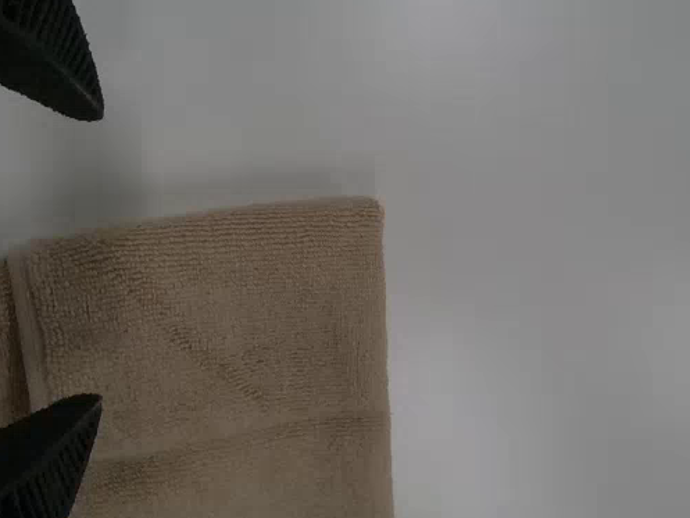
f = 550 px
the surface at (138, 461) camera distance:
26 cm
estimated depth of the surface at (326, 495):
30 cm
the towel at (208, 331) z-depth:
26 cm
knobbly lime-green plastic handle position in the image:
not in frame
